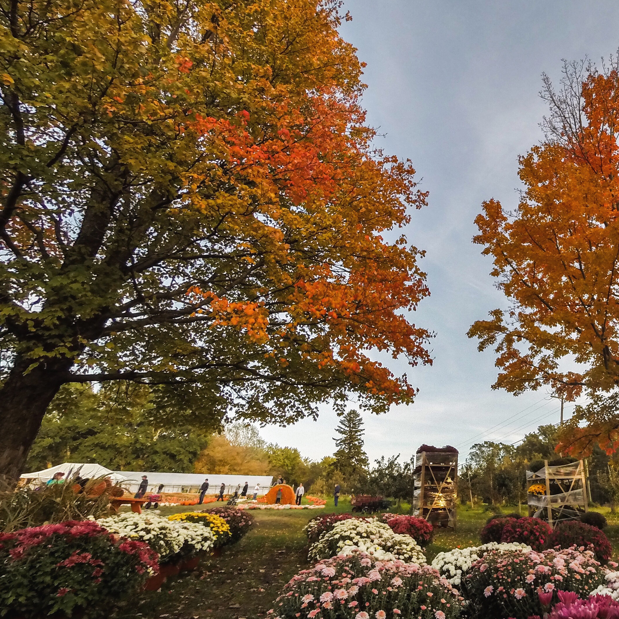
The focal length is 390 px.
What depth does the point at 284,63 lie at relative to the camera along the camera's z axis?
10002 mm

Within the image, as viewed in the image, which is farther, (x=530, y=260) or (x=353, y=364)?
(x=530, y=260)

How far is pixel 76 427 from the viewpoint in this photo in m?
38.0

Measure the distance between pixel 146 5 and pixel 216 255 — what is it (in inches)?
214

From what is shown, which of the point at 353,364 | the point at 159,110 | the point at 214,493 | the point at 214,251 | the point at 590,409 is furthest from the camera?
the point at 214,493

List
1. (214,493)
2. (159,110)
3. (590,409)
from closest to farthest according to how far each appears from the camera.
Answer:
(159,110) < (590,409) < (214,493)

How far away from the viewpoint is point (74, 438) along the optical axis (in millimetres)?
40215

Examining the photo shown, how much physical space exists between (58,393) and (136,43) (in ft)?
30.2

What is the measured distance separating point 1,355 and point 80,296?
408 cm

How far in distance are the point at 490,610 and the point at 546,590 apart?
0.88 m

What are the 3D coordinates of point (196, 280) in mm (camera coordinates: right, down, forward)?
(-2729, -690, 9711)

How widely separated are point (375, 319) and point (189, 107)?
5691mm

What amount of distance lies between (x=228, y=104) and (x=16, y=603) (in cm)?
882

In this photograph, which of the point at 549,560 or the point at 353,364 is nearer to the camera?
the point at 549,560

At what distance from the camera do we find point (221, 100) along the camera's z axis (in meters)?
8.30

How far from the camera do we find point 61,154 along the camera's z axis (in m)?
7.25

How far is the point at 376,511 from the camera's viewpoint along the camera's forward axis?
21.1 m

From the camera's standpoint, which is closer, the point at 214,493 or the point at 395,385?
the point at 395,385

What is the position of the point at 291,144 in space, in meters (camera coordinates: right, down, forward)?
(-0.36, -3.62, 8.75)

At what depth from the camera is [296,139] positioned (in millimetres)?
10014

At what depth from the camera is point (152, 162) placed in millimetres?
7084

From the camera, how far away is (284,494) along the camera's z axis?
1205 inches

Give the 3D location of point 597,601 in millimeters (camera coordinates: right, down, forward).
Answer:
(1556, 1581, 1932)
